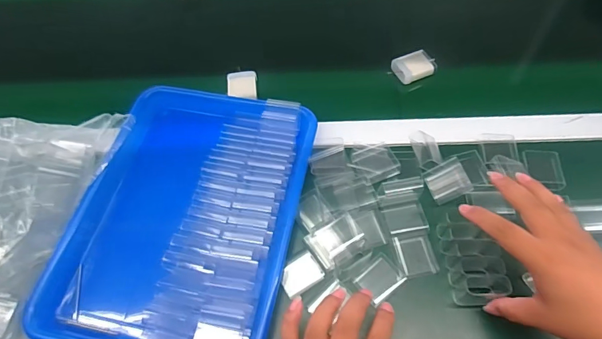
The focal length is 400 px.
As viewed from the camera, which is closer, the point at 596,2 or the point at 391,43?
the point at 391,43

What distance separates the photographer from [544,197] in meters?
0.372

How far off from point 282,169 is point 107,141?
218 mm

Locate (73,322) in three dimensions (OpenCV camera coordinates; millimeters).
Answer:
(-235, 158, 411)

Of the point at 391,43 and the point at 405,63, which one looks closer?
the point at 405,63

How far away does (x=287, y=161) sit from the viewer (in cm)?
48.8

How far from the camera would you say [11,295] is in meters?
0.385

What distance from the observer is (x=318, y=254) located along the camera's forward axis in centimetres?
42.9

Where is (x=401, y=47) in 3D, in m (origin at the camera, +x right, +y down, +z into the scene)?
(0.222, -0.270, 0.875)

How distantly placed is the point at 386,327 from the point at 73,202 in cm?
36.8

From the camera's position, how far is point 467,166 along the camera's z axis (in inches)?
18.36

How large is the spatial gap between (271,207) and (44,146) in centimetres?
27.9

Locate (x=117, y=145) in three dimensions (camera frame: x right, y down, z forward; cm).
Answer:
(-22.7, -2.9, 49.2)

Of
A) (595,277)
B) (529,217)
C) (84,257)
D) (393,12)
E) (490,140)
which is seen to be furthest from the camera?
(393,12)

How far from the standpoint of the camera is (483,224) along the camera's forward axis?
36.6 cm

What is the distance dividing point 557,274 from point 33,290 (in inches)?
19.27

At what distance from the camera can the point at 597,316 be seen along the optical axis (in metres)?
0.302

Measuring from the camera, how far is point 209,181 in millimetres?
457

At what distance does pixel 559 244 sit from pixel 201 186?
1.154 ft

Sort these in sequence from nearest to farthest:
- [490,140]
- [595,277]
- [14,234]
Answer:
[595,277]
[14,234]
[490,140]

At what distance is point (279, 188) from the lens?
1.548 ft

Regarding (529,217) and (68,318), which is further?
(68,318)

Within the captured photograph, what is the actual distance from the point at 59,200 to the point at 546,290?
49.0 cm
